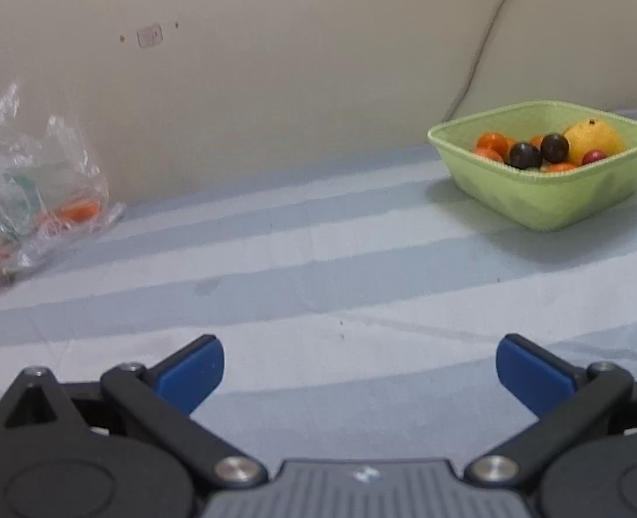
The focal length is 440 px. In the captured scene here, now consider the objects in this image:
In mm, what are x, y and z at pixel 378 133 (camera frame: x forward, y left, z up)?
(532, -74, 158)

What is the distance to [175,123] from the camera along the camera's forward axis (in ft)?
1.721

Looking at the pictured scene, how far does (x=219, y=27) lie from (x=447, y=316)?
1.390 ft

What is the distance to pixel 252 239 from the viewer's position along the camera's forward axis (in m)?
0.391

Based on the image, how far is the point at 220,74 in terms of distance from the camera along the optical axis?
49.2 centimetres

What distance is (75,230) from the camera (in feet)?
1.592

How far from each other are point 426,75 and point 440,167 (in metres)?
0.136

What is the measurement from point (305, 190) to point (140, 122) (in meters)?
0.252

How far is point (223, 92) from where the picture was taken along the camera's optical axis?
0.504 metres

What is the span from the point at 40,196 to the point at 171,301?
329 mm

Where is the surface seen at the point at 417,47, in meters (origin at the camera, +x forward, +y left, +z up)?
(0.469, -0.115, 0.254)

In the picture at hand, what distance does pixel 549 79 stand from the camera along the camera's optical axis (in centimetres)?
47.9

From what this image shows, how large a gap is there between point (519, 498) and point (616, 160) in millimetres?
289

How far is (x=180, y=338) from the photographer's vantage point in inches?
11.46

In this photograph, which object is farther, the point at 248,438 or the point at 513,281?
the point at 513,281

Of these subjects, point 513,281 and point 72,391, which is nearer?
point 72,391

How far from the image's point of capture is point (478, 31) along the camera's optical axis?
17.86 inches

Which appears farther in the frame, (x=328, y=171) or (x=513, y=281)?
(x=328, y=171)

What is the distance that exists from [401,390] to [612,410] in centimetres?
14.8

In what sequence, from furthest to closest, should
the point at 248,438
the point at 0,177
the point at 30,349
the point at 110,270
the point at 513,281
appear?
the point at 0,177
the point at 110,270
the point at 30,349
the point at 513,281
the point at 248,438

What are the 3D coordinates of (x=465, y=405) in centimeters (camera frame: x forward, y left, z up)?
(19.5, -7.0, -7.2)

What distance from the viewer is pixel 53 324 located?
0.346 m

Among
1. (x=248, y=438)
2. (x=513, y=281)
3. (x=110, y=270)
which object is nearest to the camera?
(x=248, y=438)
